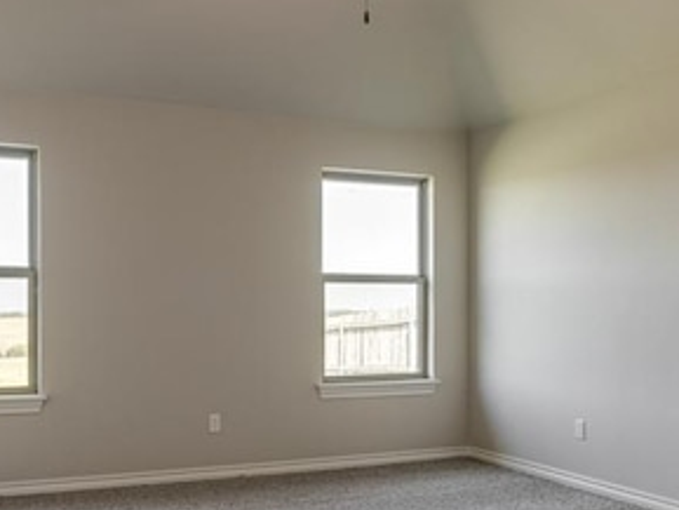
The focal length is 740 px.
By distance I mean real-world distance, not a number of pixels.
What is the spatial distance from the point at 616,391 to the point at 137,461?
3.06 m

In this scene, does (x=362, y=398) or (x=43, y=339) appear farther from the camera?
(x=362, y=398)

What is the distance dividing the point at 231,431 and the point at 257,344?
24.5 inches

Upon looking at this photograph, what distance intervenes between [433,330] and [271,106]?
207 centimetres

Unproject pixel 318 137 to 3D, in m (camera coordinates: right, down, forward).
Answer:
(-0.16, -0.82, 5.38)

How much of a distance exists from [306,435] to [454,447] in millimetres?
1265

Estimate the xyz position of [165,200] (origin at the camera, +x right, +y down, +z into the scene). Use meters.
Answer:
(-1.15, -0.34, 4.87)

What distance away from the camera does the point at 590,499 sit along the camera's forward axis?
173 inches

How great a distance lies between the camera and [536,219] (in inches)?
206

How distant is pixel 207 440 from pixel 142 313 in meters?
0.97

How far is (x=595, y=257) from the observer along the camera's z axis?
15.6ft

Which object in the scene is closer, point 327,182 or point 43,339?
point 43,339

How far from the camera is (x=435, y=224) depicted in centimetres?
578

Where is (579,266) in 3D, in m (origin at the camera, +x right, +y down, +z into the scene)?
(1.55, 0.09, 4.87)

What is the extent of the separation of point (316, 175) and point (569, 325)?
2.03 m

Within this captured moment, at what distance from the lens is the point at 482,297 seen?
569 centimetres

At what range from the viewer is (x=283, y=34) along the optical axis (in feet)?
15.2

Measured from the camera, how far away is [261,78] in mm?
4904

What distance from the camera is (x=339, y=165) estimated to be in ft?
17.9

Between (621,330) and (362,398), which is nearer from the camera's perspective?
(621,330)

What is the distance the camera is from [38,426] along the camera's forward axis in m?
4.45
